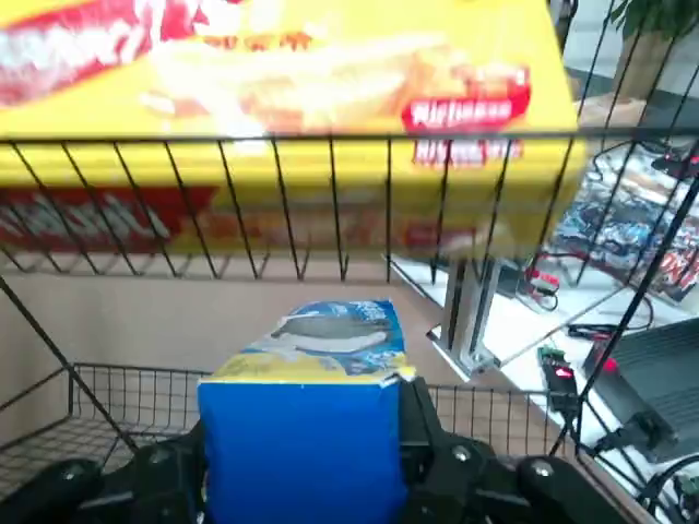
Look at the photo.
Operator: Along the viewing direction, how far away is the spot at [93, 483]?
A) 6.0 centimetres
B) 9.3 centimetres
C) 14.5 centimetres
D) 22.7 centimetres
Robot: B)
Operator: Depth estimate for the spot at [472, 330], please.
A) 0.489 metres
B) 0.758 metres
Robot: A)
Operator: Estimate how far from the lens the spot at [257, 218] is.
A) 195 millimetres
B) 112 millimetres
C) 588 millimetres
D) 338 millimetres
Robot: B)
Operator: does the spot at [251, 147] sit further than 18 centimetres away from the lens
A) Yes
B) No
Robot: B)
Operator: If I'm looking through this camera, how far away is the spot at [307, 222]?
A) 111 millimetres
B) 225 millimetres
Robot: A)
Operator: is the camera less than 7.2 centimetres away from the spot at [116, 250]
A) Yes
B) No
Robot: B)
